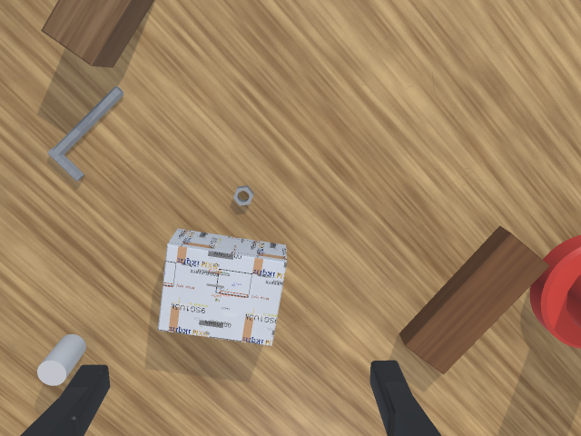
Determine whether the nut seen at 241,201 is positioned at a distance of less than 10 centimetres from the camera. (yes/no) no
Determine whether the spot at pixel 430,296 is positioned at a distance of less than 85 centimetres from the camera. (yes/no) yes
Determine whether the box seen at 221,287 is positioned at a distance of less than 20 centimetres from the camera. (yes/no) no
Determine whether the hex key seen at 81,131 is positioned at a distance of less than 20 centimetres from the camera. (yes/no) no
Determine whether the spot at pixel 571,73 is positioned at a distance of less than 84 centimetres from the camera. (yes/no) yes
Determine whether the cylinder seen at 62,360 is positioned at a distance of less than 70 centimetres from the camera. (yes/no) yes
